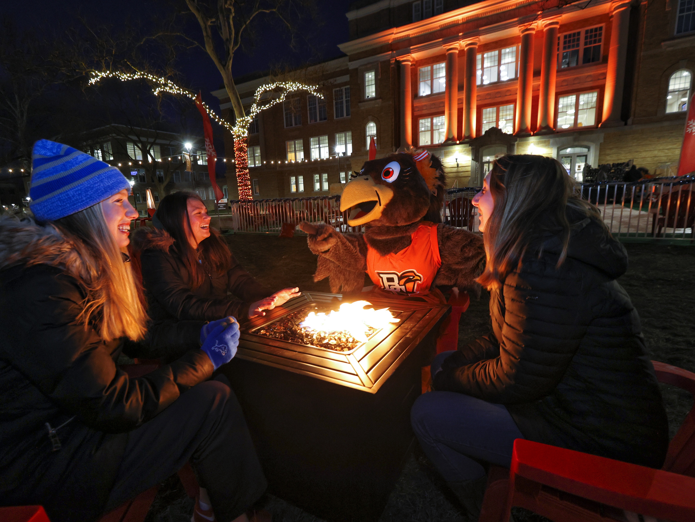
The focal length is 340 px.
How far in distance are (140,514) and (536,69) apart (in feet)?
82.1

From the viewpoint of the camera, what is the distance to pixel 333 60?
25.9 metres

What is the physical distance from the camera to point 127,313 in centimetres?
159

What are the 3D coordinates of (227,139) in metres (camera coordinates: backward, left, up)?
(-33.10, 11.91, 12.02)

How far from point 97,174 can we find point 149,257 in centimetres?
120

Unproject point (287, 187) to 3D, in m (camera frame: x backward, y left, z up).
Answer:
(-31.77, 5.69, 6.96)

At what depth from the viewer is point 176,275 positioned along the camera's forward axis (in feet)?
8.86

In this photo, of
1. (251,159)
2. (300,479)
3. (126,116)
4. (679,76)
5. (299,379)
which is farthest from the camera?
(251,159)

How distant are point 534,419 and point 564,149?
22.5 metres

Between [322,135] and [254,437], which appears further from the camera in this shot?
[322,135]

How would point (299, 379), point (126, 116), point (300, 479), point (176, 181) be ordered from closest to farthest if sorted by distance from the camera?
point (299, 379) → point (300, 479) → point (126, 116) → point (176, 181)

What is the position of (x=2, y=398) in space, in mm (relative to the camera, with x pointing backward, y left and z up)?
(-1209, 1273, -505)

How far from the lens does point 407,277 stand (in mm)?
3160

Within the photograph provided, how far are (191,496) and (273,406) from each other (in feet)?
2.72

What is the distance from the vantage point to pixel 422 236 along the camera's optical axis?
10.3 ft

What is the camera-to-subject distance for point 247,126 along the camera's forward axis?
1621 cm

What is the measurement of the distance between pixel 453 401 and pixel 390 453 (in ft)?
1.60

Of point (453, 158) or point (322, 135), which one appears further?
point (322, 135)

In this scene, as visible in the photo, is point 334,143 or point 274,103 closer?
point 274,103

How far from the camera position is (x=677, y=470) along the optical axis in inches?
60.5

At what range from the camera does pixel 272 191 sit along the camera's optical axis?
31.9 m

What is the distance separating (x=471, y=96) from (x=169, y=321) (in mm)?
23343

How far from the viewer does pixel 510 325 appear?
1.55 metres
